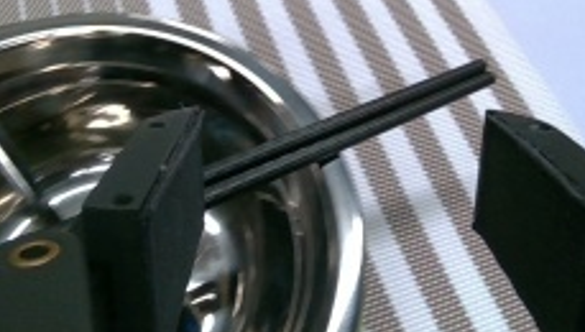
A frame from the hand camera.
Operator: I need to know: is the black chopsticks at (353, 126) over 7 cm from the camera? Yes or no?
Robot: yes
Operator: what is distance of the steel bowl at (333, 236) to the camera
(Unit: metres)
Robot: It's 0.139 m away.
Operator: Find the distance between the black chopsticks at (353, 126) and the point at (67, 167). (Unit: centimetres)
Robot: Straight line: 9.5 cm.
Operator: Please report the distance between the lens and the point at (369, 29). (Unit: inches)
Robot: It's 9.4 in away.
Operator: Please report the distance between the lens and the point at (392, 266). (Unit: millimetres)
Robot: I'd say 191 mm.
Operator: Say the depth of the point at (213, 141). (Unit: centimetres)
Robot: Somewhere near 17.5 cm.
